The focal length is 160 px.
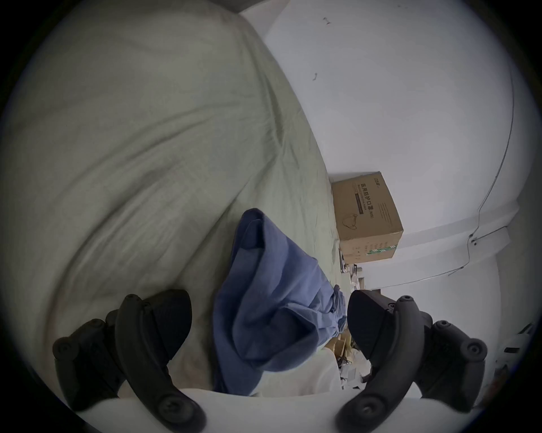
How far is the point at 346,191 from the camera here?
1.279 m

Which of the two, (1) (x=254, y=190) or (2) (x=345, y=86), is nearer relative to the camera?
(1) (x=254, y=190)

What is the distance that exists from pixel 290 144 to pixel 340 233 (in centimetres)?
92.6

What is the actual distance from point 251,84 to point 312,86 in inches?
31.99

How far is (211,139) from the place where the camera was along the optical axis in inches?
5.04

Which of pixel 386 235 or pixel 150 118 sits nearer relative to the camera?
pixel 150 118

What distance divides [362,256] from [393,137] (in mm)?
1018

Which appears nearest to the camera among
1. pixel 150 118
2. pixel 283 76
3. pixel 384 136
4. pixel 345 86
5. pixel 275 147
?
pixel 150 118

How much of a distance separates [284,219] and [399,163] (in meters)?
1.448

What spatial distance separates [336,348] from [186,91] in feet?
6.280

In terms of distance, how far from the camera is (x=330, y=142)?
3.484 ft

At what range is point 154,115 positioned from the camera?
0.078 meters

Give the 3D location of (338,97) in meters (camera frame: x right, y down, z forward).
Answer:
(0.427, -0.760, 0.770)

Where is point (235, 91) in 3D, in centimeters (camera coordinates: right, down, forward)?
(-5.0, -17.6, 17.6)

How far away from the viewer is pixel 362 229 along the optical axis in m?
1.034

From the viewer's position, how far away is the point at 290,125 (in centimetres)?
40.3

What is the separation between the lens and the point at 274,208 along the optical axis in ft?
0.705

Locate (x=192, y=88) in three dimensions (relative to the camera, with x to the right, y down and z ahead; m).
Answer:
(-0.076, -0.124, 0.109)

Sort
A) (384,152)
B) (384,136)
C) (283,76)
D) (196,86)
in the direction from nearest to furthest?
(196,86)
(283,76)
(384,136)
(384,152)

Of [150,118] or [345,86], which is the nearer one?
[150,118]

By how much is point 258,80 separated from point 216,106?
0.216 meters

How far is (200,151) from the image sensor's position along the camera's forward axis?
0.116m

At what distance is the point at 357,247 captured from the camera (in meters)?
1.115
